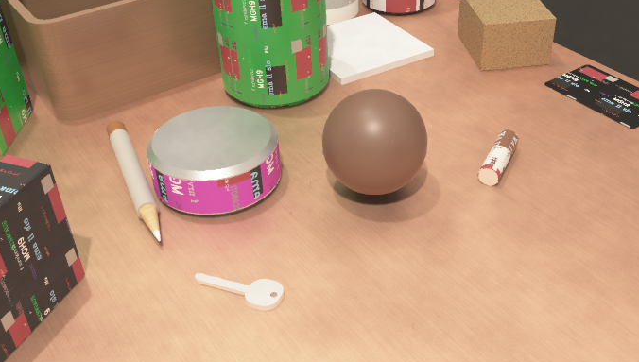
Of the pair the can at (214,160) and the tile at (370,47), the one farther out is the tile.
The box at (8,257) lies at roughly 38.1 centimetres from the camera.
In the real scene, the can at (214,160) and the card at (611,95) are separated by 31.5 centimetres, point to point.
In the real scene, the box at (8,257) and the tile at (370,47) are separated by 36.7 centimetres, point to point.
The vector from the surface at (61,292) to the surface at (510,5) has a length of 41.5 centimetres.
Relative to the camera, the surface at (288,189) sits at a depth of 50.1 centimetres.
